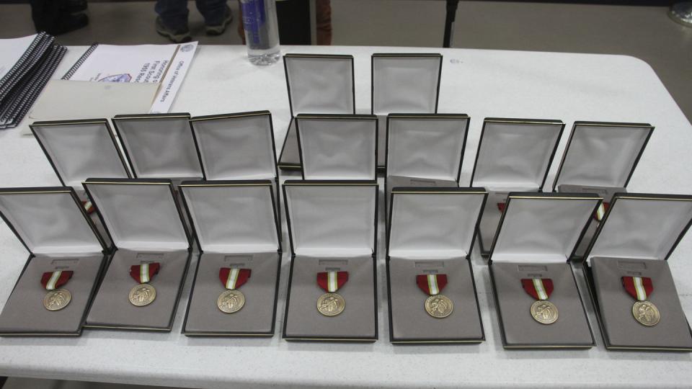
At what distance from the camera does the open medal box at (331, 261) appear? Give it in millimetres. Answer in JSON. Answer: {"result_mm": 705}
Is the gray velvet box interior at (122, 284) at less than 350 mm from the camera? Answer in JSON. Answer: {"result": false}
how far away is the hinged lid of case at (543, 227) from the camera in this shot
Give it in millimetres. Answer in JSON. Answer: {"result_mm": 687}
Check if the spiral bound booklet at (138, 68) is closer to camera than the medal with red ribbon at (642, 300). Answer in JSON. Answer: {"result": false}
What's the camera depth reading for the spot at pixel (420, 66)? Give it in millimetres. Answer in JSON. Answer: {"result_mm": 911}
